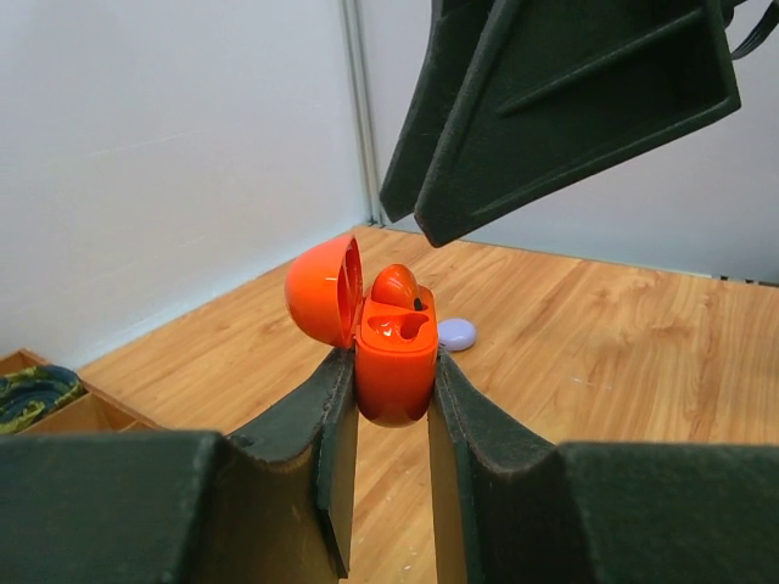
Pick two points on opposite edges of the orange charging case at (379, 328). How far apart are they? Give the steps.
Physical span: about 4.8 cm
Edges: (318, 245), (430, 398)
Span in the image = sqrt((430 - 318)^2 + (398 - 245)^2) = 190 px
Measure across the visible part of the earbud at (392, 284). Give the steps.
Physical span: about 1.2 cm
Edges: (375, 280), (418, 290)
Span in the image = sqrt((418 - 375)^2 + (290 - 280)^2) = 44 px
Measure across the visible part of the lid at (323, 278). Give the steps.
Physical span: about 2.6 cm
Edges: (323, 243), (323, 342)
Span in the image = 342 - 243 = 99 px
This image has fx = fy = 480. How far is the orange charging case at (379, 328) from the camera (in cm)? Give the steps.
Distance = focal length * physical span / span in the image = 480 * 4.8 / 190 = 12.1 cm
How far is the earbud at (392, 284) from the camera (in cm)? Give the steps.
Distance = focal length * physical span / span in the image = 480 * 1.2 / 44 = 13.1 cm
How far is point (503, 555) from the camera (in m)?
0.054
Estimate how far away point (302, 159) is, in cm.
85.8
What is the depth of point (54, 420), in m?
0.428
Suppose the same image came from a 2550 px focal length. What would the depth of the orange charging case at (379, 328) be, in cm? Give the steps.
Distance = focal length * physical span / span in the image = 2550 * 4.8 / 190 = 64.4 cm
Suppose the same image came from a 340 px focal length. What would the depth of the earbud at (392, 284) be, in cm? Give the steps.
Distance = focal length * physical span / span in the image = 340 * 1.2 / 44 = 9.3 cm
